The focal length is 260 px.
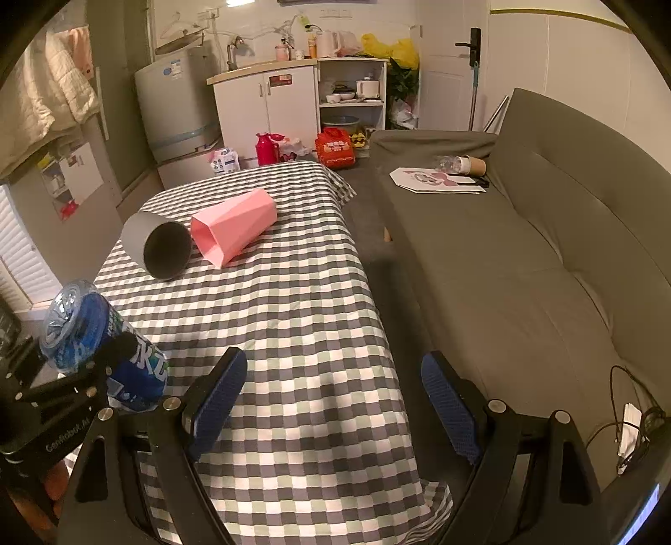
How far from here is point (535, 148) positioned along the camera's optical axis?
589 millimetres

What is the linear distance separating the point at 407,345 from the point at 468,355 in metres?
0.361

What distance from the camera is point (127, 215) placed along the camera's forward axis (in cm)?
121.5

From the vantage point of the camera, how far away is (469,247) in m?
0.596

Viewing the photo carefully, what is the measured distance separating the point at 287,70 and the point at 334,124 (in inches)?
21.88

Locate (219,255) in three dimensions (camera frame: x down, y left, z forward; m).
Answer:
(-0.031, 0.140, 0.286)

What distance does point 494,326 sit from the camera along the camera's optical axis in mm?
442

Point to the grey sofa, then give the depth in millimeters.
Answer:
(545, 273), 525 millimeters

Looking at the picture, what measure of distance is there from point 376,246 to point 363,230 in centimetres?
13.7

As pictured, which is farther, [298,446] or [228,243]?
[228,243]

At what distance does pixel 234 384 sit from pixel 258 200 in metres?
0.241

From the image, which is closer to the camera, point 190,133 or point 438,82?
point 438,82

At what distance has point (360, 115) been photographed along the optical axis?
5.648 ft

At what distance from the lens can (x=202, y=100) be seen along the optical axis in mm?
1280

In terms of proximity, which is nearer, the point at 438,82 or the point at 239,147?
the point at 438,82

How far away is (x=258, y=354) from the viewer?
7.90 inches

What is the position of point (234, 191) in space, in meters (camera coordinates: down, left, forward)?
(-0.159, 0.180, 0.414)

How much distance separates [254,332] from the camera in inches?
8.48
